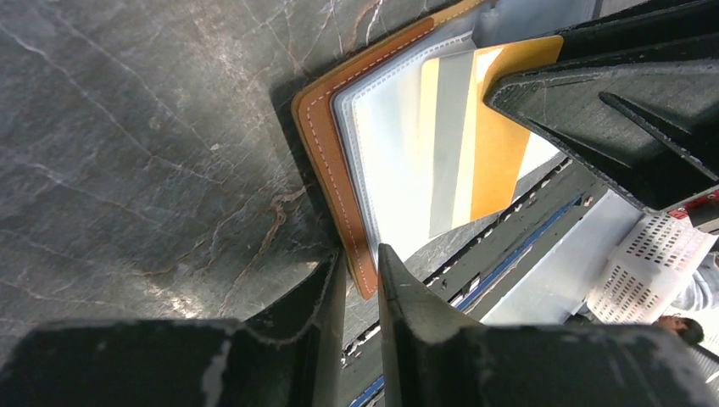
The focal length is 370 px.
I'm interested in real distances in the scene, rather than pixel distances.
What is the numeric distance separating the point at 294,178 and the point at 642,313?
752mm

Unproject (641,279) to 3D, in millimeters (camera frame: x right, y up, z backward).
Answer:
(462, -125, -607)

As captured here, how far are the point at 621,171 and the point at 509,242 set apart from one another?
15.2 cm

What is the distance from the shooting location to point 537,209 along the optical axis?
288mm

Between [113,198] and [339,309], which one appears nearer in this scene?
[113,198]

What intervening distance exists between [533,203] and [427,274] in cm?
11.5

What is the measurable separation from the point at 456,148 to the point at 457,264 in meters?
0.111

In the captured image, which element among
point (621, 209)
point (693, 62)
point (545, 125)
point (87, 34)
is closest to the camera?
point (87, 34)

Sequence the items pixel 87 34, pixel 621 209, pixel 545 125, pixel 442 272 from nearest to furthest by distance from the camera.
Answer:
1. pixel 87 34
2. pixel 545 125
3. pixel 442 272
4. pixel 621 209

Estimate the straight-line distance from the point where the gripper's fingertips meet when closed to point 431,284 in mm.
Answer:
94

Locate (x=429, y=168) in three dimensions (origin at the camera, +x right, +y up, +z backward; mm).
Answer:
(26, 15, -148)

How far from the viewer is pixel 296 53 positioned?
0.098 metres

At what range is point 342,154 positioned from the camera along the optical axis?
11.8cm

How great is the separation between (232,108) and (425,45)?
6.4cm

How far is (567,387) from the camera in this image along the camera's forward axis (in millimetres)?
30

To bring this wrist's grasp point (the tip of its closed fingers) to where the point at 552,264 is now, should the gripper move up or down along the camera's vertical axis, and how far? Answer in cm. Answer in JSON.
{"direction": "down", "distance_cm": 4.8}

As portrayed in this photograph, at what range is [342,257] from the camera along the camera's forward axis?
0.131 metres

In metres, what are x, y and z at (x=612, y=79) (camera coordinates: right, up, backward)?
(0.079, 0.040, -0.115)

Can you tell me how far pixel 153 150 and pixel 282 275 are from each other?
6.7 cm

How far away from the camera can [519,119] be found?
0.444ft

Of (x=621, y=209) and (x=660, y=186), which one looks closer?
(x=660, y=186)

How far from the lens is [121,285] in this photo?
9.8cm

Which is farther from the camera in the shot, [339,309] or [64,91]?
[339,309]

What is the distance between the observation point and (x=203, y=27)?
0.081 metres

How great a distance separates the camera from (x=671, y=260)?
0.595m

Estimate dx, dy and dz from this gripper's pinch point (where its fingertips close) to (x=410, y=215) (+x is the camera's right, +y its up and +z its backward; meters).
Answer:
(0.021, 0.014, -0.008)

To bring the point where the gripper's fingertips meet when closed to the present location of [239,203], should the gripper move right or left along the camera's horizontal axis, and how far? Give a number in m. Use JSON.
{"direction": "left", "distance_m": 0.036}
